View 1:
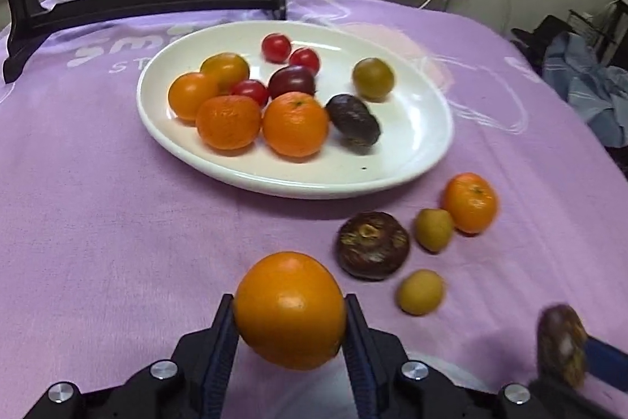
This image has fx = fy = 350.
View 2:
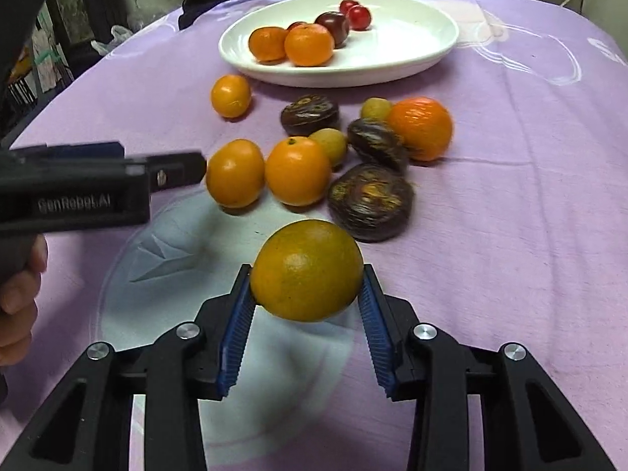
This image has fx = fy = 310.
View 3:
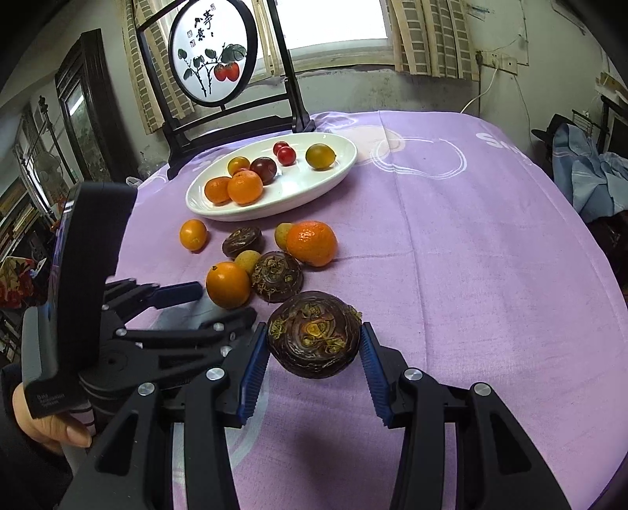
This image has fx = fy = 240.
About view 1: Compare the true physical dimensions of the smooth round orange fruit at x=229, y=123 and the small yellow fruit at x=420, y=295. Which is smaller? The small yellow fruit
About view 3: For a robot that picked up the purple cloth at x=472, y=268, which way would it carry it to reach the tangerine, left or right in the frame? Left
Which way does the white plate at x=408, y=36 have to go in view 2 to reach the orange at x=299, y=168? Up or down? Down
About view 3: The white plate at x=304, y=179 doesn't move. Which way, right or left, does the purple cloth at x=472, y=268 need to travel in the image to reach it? Left
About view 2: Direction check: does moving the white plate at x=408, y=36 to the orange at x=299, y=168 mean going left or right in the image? Left
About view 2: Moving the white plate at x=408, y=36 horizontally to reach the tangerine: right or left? Left
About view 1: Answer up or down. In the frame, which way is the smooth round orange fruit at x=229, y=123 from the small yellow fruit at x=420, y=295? Up
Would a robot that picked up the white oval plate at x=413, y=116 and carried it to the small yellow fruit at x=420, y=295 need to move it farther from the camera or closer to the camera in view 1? Closer
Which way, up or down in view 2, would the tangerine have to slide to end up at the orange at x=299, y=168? Down
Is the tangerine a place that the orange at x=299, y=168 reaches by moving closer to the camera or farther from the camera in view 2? Farther
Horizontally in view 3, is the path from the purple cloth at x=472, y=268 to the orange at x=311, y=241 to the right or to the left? Left
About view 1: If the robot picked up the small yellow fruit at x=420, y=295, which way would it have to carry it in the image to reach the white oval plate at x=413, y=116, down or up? Up
